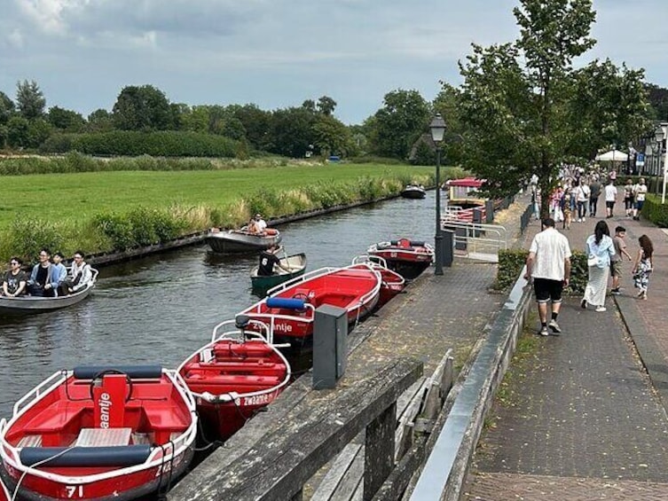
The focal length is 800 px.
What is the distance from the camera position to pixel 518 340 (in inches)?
448

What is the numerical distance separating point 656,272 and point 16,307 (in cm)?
1570

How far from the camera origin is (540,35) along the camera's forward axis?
1821 cm

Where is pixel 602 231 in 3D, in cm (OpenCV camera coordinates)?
(479, -33, 1415)

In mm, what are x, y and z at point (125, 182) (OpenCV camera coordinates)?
(-17918, -5871, 68611)

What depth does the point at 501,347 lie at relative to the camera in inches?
347

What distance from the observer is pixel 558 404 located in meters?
8.52

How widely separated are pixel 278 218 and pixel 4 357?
96.0 ft

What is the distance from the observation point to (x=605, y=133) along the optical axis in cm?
1757

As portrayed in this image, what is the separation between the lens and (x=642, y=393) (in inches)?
354

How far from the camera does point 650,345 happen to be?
11403 millimetres

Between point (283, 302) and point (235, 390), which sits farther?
point (283, 302)

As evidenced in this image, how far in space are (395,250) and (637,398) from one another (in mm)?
15802

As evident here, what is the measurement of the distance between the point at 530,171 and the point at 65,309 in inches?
480

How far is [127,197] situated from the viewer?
5100 cm

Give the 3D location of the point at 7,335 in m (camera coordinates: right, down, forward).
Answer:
(-7.39, 1.93, 18.10)

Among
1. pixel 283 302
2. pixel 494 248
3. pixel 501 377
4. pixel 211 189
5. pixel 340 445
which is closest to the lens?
pixel 340 445

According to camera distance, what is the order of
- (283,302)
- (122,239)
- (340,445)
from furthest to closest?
(122,239), (283,302), (340,445)

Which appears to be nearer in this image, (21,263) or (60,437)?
(60,437)

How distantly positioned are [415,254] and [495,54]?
724 cm

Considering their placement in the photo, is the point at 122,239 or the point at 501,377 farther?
the point at 122,239

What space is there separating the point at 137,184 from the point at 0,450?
58.6m

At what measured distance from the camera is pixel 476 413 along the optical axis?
6.71 m
